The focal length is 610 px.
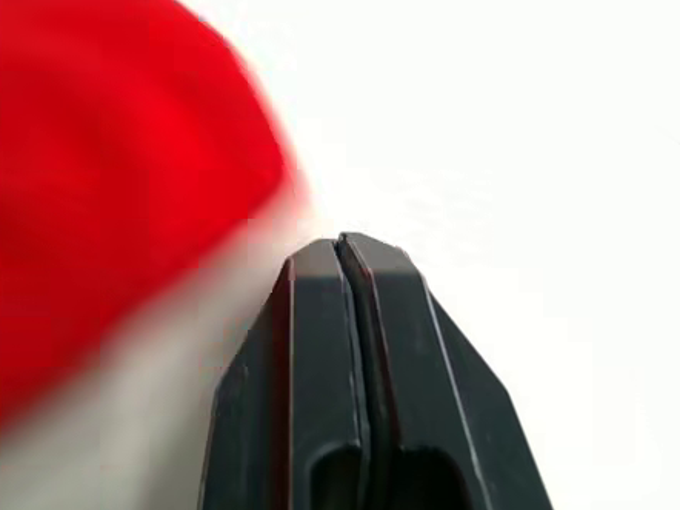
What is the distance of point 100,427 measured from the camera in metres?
0.081

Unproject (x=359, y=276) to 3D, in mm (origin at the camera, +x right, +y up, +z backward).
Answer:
(2, -3, -75)

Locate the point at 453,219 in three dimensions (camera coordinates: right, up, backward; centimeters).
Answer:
(2.4, 0.8, -13.0)

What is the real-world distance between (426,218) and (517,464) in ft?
0.239

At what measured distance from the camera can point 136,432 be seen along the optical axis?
81 millimetres

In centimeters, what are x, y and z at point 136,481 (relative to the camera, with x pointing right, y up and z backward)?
(-2.7, -3.0, -8.0)

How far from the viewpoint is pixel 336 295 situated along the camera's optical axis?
2.77 inches

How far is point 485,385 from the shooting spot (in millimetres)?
64

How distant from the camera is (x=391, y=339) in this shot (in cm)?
6.5

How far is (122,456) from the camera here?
3.15 inches

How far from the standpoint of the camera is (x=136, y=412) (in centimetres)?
8.2

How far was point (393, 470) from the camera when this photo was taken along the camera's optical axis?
2.31 inches

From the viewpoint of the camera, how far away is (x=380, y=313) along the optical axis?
0.068m
